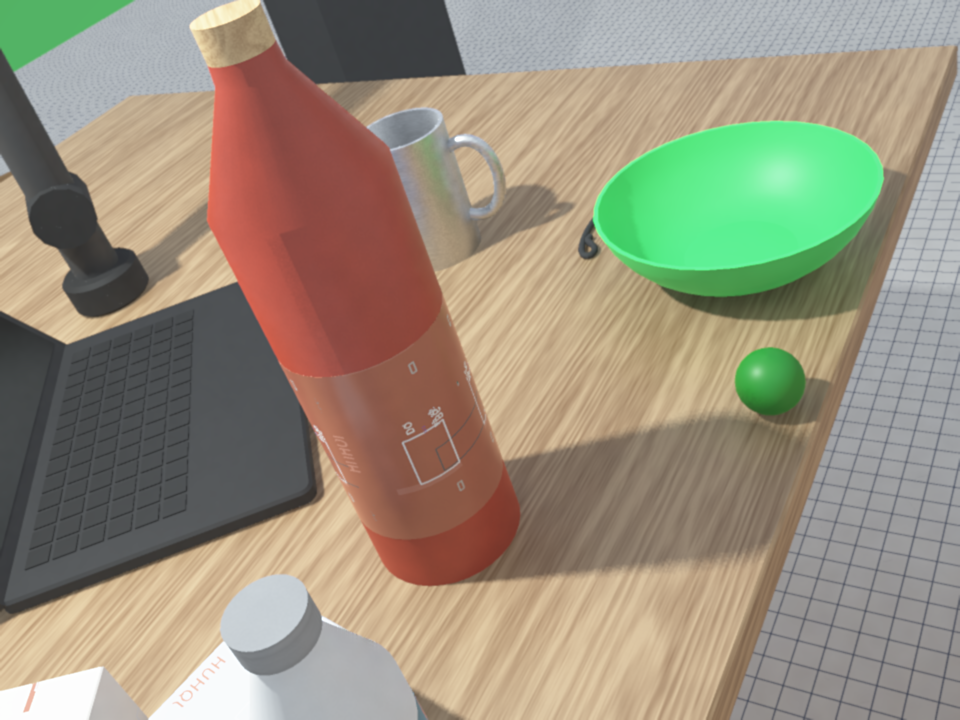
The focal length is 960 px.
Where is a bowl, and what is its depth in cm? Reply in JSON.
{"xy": [739, 206], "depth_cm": 73.8}
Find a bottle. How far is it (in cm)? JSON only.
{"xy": [351, 307], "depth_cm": 42.4}
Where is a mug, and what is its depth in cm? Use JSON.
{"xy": [439, 182], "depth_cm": 76.2}
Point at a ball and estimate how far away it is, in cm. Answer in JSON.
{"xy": [770, 381], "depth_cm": 54.1}
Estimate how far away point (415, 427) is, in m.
0.469
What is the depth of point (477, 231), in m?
0.815
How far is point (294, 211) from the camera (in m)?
0.397
